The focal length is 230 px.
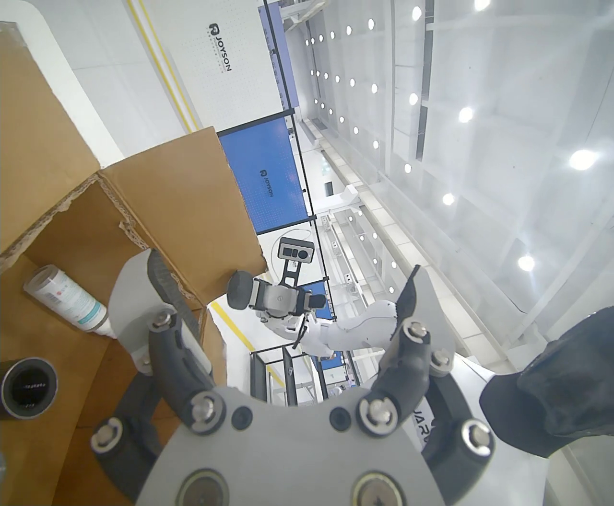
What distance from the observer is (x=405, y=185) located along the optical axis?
218.62 inches

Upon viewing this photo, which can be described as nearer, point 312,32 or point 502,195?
point 502,195

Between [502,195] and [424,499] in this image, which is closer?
[424,499]

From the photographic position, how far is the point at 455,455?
5.4cm

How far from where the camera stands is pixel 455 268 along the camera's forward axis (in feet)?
15.811

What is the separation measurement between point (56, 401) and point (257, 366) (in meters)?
2.478

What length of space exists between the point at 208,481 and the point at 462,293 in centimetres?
607.8

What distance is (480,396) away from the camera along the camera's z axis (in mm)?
358

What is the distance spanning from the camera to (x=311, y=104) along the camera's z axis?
6.600 m

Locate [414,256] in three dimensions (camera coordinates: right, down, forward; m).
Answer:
(2.931, -0.020, 5.499)

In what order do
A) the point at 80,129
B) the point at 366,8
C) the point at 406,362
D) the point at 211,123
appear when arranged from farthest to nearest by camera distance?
the point at 366,8
the point at 211,123
the point at 80,129
the point at 406,362

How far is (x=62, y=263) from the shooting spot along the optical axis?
26.7 cm

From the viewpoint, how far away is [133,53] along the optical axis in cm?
170.6

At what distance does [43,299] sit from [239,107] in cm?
273.4

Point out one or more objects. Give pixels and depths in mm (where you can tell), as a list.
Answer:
- white bottle (66, 299): 257 mm
- dark tube (29, 389)

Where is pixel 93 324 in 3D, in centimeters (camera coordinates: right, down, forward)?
(-26.6, 9.0, 29.2)

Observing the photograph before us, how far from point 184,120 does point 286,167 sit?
1261mm

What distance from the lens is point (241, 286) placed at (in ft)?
1.120
